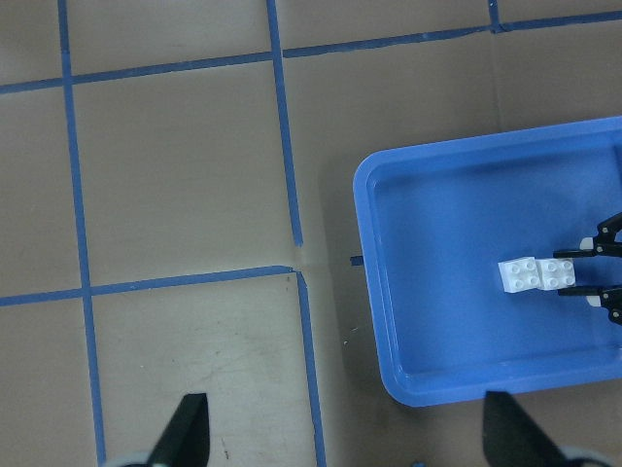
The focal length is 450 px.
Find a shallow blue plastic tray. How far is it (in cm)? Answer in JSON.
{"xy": [448, 209], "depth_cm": 49.5}
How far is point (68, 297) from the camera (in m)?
0.505
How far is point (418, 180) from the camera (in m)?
0.496
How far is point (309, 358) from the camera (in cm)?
49.5
